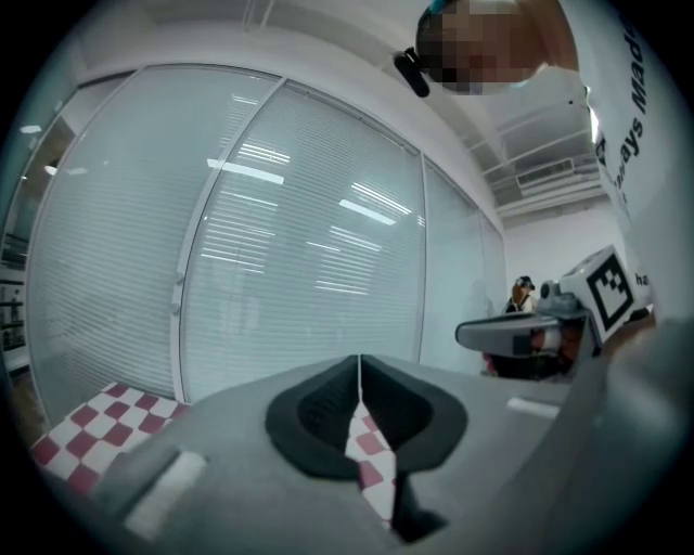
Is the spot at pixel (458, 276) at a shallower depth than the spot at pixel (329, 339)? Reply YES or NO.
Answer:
NO.
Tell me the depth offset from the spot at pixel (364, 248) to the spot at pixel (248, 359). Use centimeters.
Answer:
-30.3
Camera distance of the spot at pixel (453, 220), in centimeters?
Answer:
130.5
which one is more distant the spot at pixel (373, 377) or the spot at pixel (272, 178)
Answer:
spot at pixel (272, 178)
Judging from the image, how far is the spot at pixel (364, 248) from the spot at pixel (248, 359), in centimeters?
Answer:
66.3
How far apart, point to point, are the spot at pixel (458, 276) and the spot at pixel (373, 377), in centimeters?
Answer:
143.3
